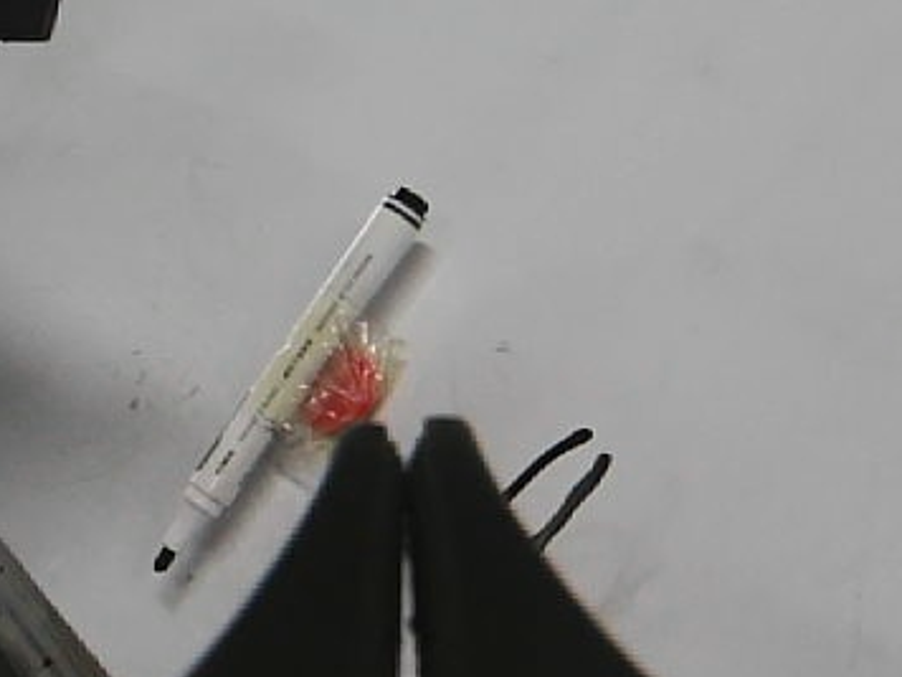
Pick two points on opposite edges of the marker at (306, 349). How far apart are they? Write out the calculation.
Actual span ≈ 14.2 cm
Opposite edges: (155, 568), (416, 193)
Span in the image = sqrt((416 - 155)^2 + (568 - 193)^2) = 457 px
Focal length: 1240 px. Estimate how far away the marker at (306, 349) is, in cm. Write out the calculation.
Distance = focal length * actual span / span in the image = 1240 * 14.2 / 457 = 38.5 cm
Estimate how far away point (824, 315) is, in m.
0.323
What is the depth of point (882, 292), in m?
0.319
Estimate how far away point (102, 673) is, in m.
0.373
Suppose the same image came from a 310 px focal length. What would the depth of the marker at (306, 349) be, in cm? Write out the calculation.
Distance = focal length * actual span / span in the image = 310 * 14.2 / 457 = 9.6 cm
